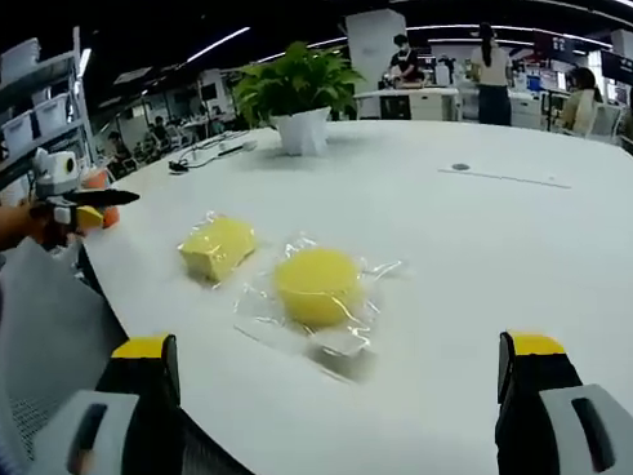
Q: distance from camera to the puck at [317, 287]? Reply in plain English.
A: The distance from the camera to the puck at [317, 287] is 23.2 centimeters.
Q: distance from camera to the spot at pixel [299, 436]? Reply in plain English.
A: The distance from the camera to the spot at pixel [299, 436] is 15.7 centimeters.
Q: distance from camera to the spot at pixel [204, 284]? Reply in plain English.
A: The distance from the camera to the spot at pixel [204, 284] is 33.2 centimeters.
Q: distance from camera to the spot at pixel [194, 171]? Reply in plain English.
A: The distance from the camera to the spot at pixel [194, 171] is 91.8 centimeters.
